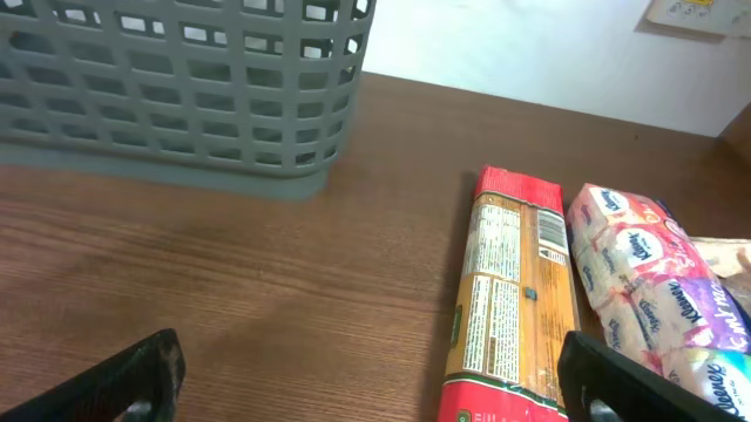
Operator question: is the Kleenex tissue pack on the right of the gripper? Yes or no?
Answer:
yes
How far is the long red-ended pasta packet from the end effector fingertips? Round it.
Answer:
About 0.18m.
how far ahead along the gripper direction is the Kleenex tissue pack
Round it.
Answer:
0.13m.
